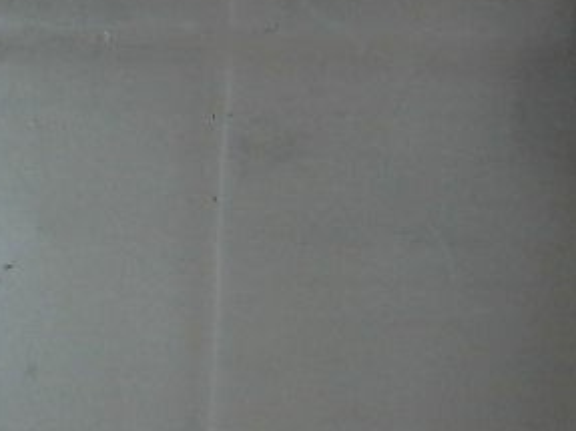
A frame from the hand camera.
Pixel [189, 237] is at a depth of 42.7 centimeters.
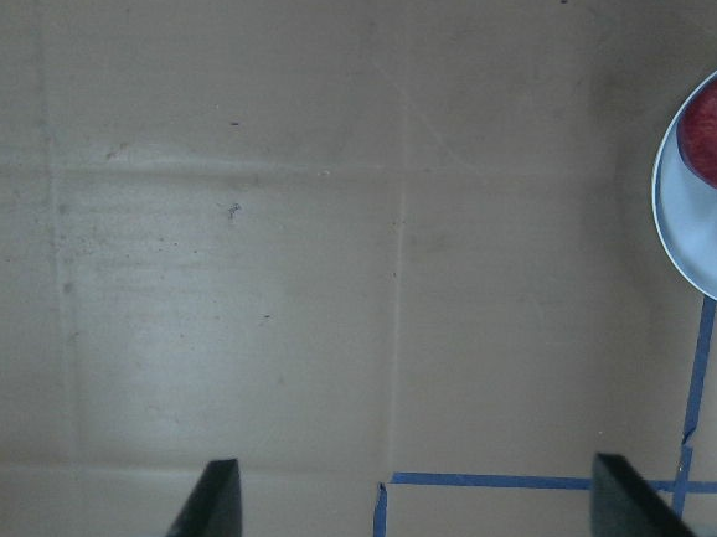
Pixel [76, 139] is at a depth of 41.0 centimeters.
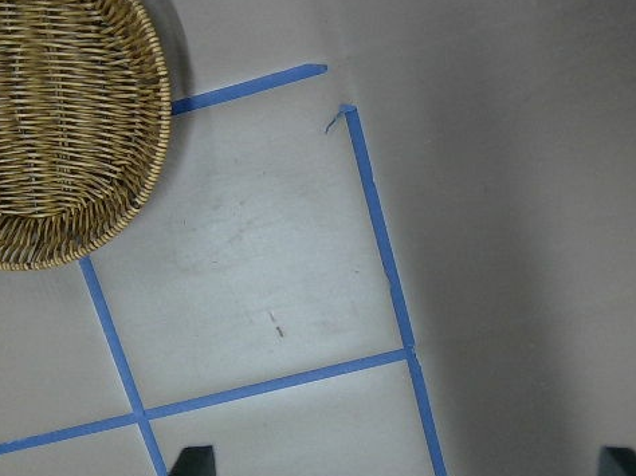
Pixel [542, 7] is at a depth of 44.4 centimeters.
